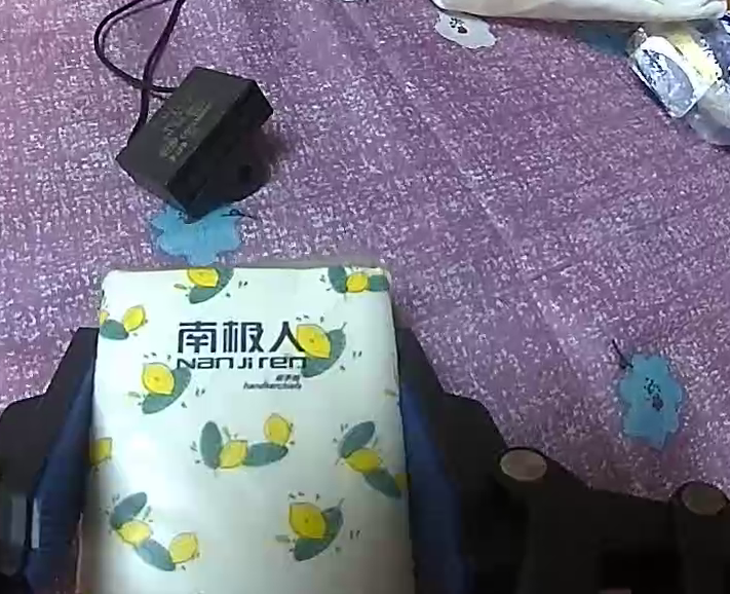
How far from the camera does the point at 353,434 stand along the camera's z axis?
0.324 feet

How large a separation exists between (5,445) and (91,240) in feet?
0.214

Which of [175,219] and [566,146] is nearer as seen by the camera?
[175,219]

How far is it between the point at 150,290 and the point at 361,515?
5.2cm

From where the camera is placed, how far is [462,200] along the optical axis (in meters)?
0.157

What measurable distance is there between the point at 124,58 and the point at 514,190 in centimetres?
11.5

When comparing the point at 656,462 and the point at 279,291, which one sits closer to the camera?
the point at 279,291

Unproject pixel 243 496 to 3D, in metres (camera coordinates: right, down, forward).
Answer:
(-0.017, 0.031, 0.091)

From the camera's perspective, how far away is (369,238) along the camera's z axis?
0.146 m

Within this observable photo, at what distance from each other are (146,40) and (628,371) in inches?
6.28

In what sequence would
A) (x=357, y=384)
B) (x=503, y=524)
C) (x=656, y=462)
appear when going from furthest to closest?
(x=656, y=462)
(x=357, y=384)
(x=503, y=524)

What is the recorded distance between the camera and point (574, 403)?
136 millimetres

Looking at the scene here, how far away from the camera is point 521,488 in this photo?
82mm

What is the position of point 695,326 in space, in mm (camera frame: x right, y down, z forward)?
(87, 11, 151)

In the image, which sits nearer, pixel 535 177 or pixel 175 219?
pixel 175 219

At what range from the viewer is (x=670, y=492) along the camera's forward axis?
12.9 cm

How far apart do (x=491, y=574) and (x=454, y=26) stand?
0.167 metres

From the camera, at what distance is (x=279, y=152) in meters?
0.154

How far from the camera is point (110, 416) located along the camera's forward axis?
9.4 centimetres

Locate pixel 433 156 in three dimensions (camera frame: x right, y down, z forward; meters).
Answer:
(0.018, -0.036, 0.162)

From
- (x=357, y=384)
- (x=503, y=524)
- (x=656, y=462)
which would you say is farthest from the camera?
(x=656, y=462)

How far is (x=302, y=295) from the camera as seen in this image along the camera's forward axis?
0.109 meters

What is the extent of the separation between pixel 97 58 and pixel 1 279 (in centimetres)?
7.5
